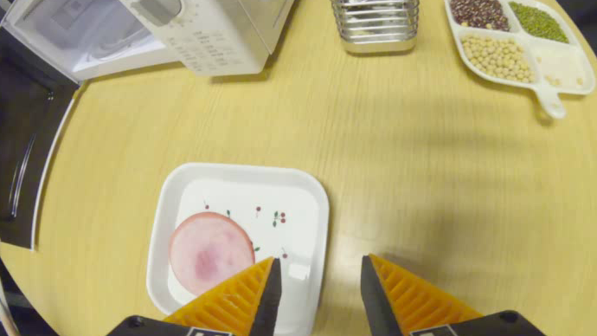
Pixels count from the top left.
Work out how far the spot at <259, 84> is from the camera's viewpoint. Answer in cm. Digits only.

27

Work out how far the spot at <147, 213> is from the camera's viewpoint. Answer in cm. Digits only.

26

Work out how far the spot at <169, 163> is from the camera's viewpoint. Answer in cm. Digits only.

27

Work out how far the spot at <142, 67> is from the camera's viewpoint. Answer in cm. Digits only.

32

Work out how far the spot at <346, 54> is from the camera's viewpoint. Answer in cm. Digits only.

25

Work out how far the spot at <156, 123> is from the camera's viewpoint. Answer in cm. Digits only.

29

